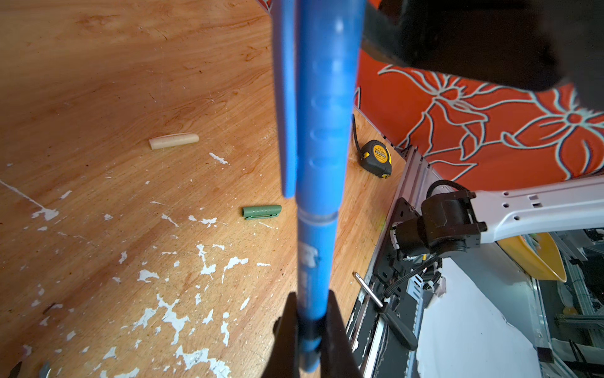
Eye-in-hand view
[INFO] depth of the point at (517, 160): 0.519 m.
[INFO] the short green cap seen at (261, 212) depth beyond the matching blue round-ended cap seen at (328, 98): 0.262 m.
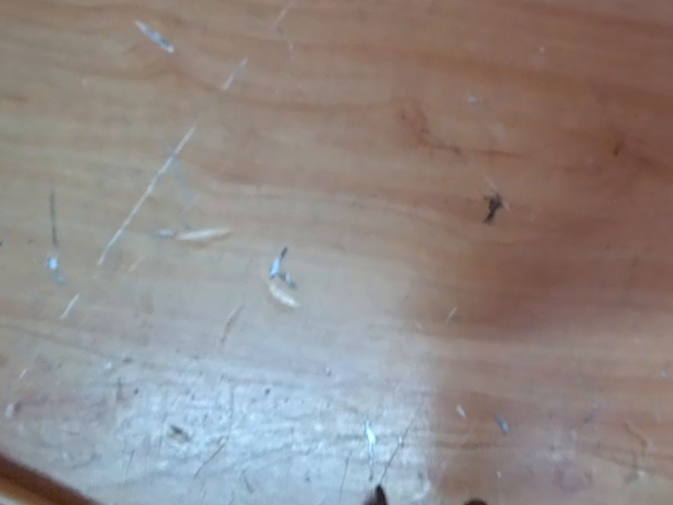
[INFO] depth of the point at (384, 216): 0.114 m.
[INFO] the point at (109, 441) depth beyond the point at (72, 53): 0.030 m.
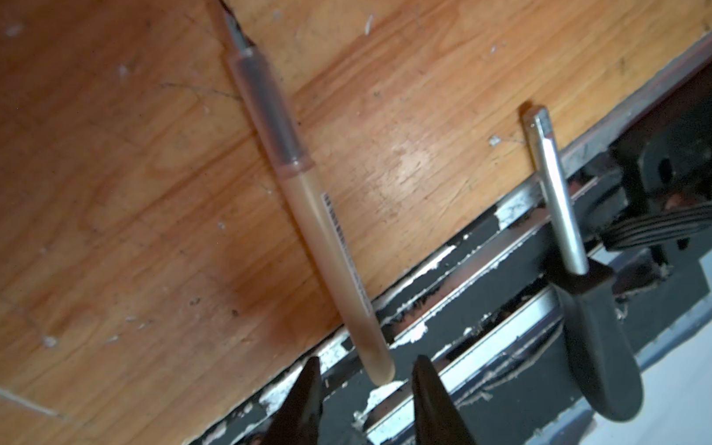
[INFO] depth of the point at (309, 289): 0.105 m.
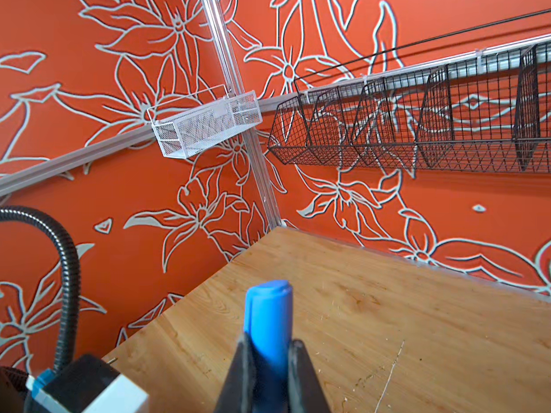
[INFO] depth of the blue cap seen at (270, 311): 0.089 m.
